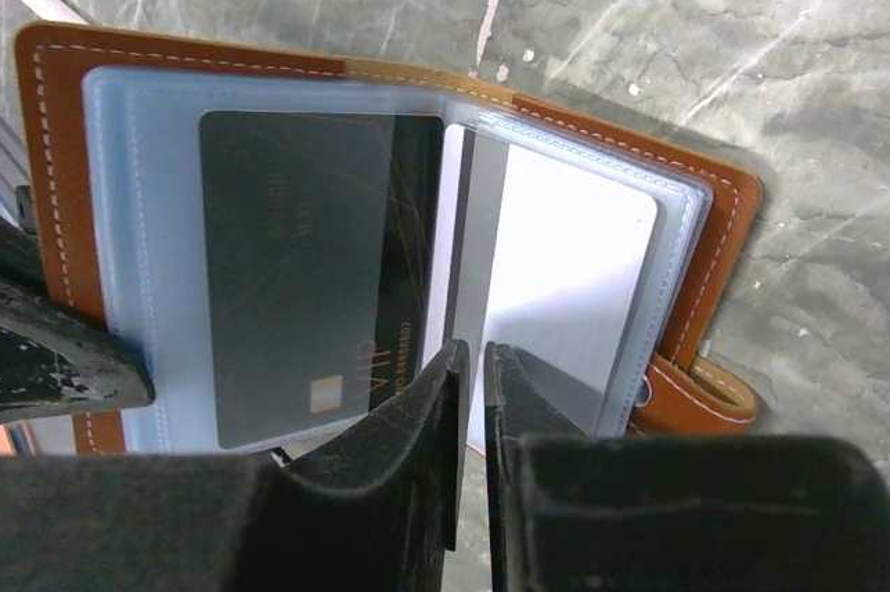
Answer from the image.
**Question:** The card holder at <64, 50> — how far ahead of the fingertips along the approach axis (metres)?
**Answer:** 0.014 metres more.

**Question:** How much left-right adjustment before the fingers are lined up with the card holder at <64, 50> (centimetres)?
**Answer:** Close to 6.9 centimetres left.

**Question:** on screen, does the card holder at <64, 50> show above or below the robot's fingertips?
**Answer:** In the image, the card holder at <64, 50> is above the robot's fingertips.

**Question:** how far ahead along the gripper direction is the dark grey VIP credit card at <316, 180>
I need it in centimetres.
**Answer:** Roughly 2.3 centimetres.

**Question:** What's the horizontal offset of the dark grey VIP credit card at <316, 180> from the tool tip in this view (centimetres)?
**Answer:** About 3.6 centimetres left.

